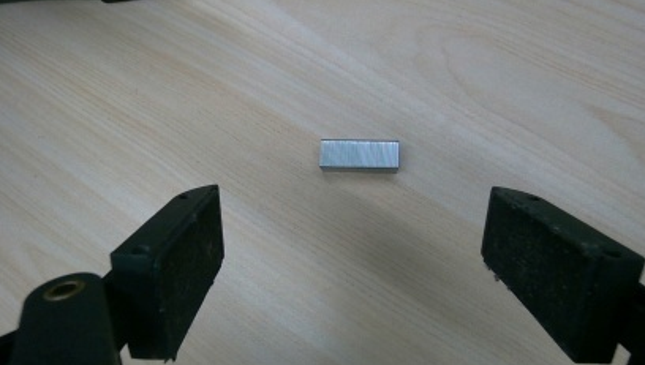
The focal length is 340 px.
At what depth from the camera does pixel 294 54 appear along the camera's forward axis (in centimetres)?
17.2

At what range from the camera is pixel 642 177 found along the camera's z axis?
0.14 meters

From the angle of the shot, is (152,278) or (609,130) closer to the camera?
(152,278)

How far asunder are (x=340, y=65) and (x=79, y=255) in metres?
0.16

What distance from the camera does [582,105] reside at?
150mm

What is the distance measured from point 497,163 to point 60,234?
0.21 m

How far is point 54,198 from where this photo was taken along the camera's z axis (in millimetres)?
177

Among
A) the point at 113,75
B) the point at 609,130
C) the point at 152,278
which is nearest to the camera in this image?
the point at 152,278

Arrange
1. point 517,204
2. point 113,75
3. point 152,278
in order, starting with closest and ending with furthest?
point 152,278 < point 517,204 < point 113,75

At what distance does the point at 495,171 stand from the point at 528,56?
0.06 metres

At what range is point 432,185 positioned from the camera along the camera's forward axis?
15.2 cm

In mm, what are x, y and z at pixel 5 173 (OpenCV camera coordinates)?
(-172, -5, 184)

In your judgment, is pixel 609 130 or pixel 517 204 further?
pixel 609 130

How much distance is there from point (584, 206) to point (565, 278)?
0.314ft

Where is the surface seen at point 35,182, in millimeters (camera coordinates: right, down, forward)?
(-153, 0, 180)

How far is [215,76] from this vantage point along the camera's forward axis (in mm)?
175

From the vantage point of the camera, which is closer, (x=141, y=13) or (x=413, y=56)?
(x=413, y=56)

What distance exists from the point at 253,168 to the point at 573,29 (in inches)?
6.29

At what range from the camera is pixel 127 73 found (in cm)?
18.3

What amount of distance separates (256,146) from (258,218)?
3.5 centimetres

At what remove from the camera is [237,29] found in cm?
17.9

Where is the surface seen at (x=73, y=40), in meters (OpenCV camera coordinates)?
(-0.141, -0.080, 0.192)

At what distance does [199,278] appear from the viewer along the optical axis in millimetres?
81
